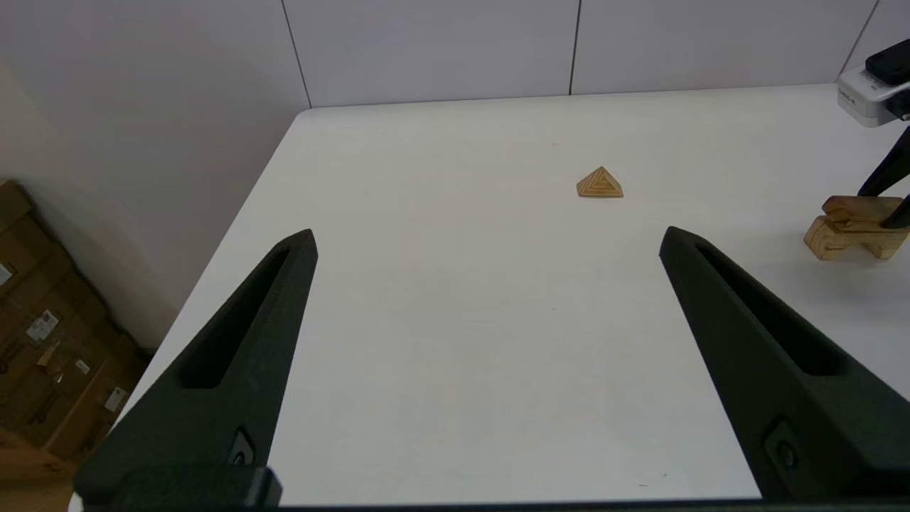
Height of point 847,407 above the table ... 22.2 cm.
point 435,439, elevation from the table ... 0.0 cm.
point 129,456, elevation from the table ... 22.7 cm.
